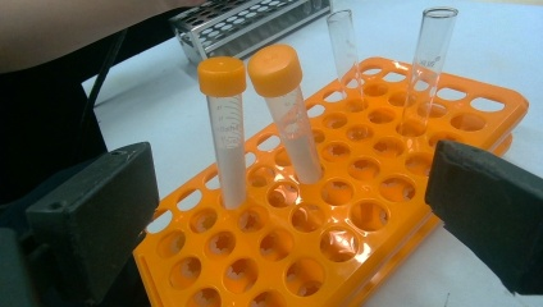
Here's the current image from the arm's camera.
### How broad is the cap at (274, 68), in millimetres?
19 millimetres

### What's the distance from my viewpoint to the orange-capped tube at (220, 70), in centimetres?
11.7 centimetres

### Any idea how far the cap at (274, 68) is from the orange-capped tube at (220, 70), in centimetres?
2.5 centimetres

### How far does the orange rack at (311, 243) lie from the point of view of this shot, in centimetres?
14.0 centimetres

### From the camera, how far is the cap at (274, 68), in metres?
0.105 metres

